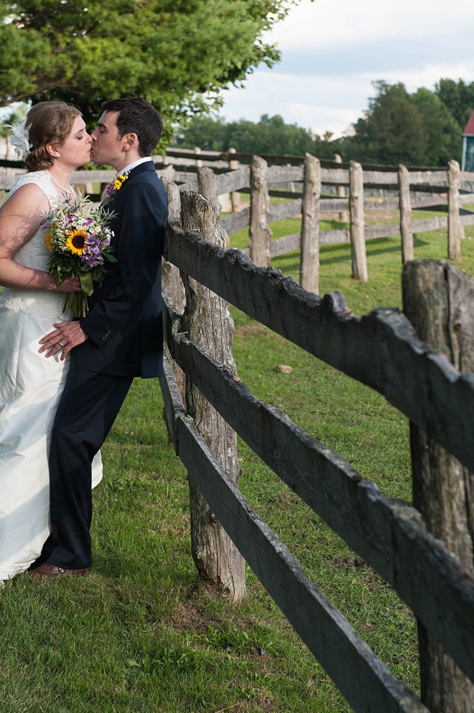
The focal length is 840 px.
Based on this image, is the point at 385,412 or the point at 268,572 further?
the point at 385,412

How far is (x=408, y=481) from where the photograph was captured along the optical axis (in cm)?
534

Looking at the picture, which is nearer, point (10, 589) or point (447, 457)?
point (447, 457)

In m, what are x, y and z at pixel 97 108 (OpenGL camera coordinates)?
(-3.66, 6.52, -21.77)

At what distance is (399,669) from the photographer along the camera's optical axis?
3.43 meters

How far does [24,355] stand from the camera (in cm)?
393

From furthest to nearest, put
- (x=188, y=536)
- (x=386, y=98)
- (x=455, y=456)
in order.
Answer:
(x=386, y=98) > (x=188, y=536) > (x=455, y=456)

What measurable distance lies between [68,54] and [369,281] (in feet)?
24.7

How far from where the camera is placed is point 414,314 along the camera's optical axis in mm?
1659

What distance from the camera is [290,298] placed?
6.97 ft

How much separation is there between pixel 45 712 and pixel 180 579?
1.05 m

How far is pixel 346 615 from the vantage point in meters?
3.80

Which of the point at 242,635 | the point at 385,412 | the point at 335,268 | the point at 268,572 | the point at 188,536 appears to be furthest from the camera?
the point at 335,268

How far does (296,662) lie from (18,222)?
89.8 inches

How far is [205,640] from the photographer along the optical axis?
3.56m

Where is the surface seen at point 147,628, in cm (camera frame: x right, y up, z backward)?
(-38, -114, -362)

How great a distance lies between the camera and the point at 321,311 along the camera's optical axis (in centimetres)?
192

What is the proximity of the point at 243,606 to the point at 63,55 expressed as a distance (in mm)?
13818

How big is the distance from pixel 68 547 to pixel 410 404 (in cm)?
281

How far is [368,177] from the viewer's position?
54.4 ft

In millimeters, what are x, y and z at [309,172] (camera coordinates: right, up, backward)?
(1001, 2534, -11454)

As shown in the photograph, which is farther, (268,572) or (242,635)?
(242,635)

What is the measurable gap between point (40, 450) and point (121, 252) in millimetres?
997
